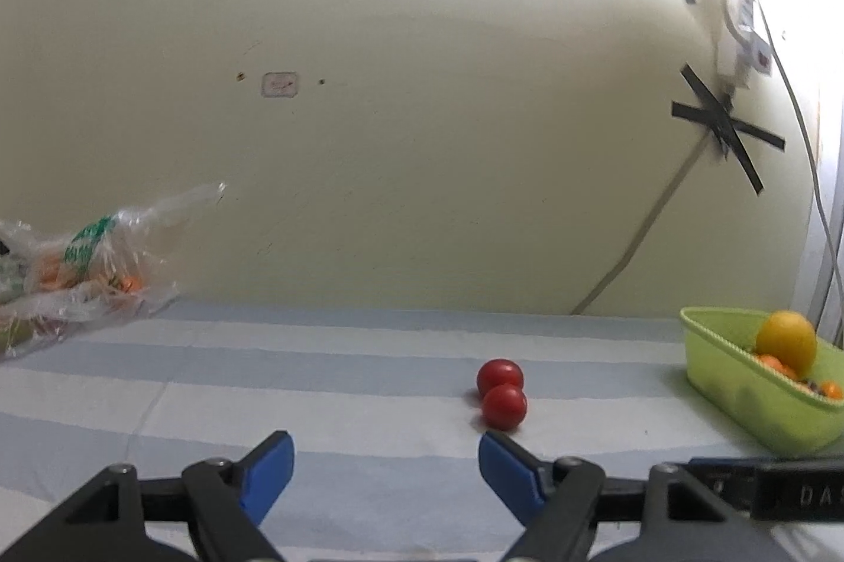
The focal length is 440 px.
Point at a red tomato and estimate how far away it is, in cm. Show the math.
Pixel: (495, 372)
Edge pixels: (477, 381), (521, 370)
Span in pixels = sqrt((521 - 477)**2 + (381 - 370)**2) = 45 px
True span ~ 2.9 cm
Distance = focal length * true span / span in pixels = 440 * 2.9 / 45 = 28.4 cm
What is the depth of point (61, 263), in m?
0.341
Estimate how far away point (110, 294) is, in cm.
35.7
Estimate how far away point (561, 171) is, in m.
0.429
